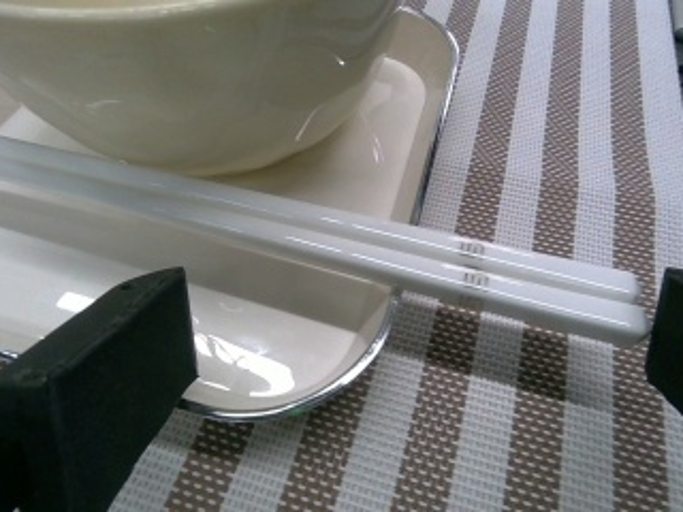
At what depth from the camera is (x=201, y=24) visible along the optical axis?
0.08 metres

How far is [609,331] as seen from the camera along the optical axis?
0.09 metres

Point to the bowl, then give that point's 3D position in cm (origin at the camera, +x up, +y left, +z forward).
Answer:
(171,73), at (3.4, 3.1, 8.8)

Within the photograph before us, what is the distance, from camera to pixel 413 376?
11.1 cm

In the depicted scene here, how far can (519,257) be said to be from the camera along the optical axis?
0.10 meters

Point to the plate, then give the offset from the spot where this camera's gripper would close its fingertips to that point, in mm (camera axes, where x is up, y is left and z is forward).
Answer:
(244, 318), offset (-10, 42, 8)

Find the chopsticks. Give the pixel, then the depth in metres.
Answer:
[353, 242], 0.106 metres

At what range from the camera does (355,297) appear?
0.12m

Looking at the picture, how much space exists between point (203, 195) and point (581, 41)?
16.6cm

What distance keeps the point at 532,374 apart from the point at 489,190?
58 millimetres

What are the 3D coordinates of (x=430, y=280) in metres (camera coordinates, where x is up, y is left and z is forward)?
(-0.005, -0.019, 0.098)

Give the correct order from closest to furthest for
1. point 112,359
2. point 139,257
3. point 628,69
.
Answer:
point 112,359 → point 139,257 → point 628,69

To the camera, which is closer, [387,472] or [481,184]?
[387,472]

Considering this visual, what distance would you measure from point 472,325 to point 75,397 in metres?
0.09

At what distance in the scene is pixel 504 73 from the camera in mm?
173

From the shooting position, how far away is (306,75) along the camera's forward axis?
99mm

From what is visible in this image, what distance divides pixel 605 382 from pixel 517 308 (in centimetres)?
3.6

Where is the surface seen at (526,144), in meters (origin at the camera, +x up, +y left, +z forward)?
(0.038, -0.062, 0.151)

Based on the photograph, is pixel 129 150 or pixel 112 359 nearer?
pixel 112 359

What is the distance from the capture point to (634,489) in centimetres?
9.4
